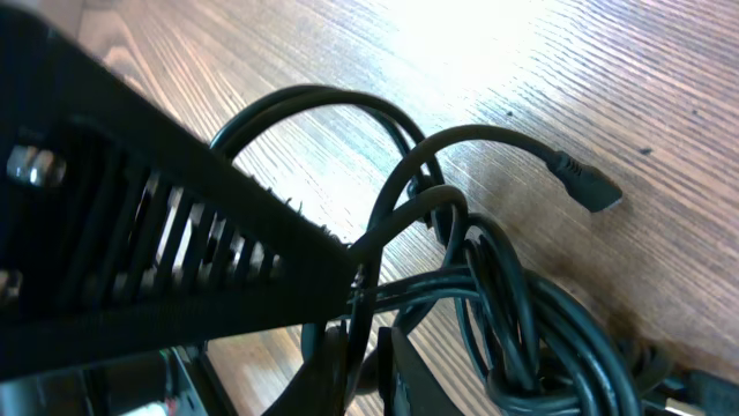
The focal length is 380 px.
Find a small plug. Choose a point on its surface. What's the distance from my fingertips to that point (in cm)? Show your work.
Where the fingertips would meet: pixel (364, 344), depth ≈ 9.5 cm
Small plug: pixel (591, 188), depth ≈ 16.9 cm
Ahead = object depth − fingertip depth = 16.9 − 9.5 = 7.4 cm
Right of the fingertips ≈ 10.3 cm
Down from the fingertips ≈ -4.3 cm
Straight-line distance = √(ahead² + right² + down²) = √(7.4² + 10.3² + (-4.3)²) = 13.4 cm
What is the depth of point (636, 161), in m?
0.166
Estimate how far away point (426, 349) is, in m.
0.228
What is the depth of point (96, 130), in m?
0.065
